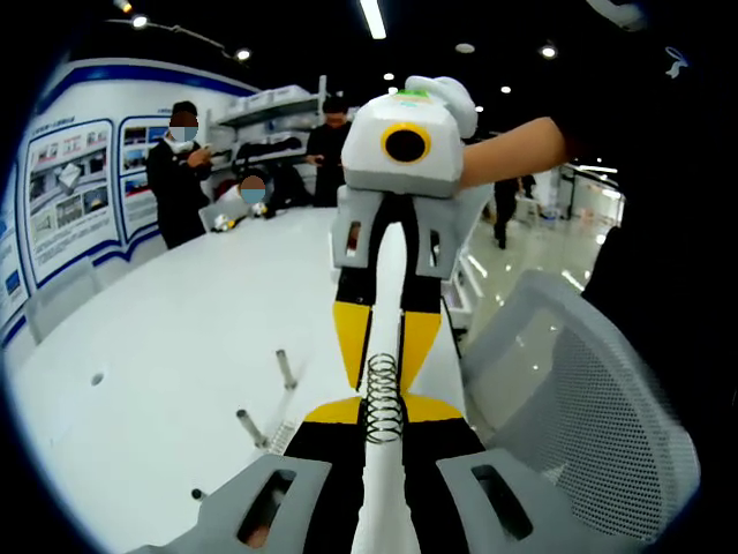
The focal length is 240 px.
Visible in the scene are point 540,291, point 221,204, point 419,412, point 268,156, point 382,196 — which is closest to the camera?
point 419,412

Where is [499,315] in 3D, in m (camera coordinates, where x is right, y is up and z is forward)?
(0.163, -0.043, 0.289)

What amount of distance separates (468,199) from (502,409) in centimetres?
97.5

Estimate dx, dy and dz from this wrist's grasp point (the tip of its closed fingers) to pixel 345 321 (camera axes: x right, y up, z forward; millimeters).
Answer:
(-20, 38, 15)

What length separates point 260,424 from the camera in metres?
0.22

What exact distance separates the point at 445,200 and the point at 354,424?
0.14 meters

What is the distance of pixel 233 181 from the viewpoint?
91.16 inches

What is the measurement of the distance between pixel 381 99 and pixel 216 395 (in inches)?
14.04

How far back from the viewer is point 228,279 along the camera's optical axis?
1.862ft

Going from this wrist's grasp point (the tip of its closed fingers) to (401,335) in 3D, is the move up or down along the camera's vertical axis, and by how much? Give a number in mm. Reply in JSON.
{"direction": "up", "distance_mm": 30}

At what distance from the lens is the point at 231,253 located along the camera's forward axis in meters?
0.77

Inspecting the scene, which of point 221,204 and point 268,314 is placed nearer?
point 268,314

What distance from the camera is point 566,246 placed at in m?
3.35

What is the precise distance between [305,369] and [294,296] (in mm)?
222

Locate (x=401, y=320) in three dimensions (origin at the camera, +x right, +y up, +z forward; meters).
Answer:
(0.015, -0.020, 0.133)

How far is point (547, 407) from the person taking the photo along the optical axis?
0.19 m

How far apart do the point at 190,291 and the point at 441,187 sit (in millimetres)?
635

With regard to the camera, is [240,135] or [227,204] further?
[240,135]

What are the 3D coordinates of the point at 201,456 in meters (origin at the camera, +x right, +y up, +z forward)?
(-0.190, -0.190, 0.164)

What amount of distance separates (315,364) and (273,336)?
10.0 centimetres

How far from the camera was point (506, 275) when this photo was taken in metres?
2.64

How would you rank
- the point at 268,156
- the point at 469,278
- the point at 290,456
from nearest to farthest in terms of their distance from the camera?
the point at 290,456
the point at 469,278
the point at 268,156

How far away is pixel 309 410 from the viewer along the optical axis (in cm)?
25.1

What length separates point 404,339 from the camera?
0.13 meters

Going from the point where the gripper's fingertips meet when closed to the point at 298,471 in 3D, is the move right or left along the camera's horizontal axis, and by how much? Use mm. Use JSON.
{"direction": "left", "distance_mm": 25}

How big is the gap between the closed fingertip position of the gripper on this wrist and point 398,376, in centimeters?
1.5

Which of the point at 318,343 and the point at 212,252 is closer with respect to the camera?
the point at 318,343
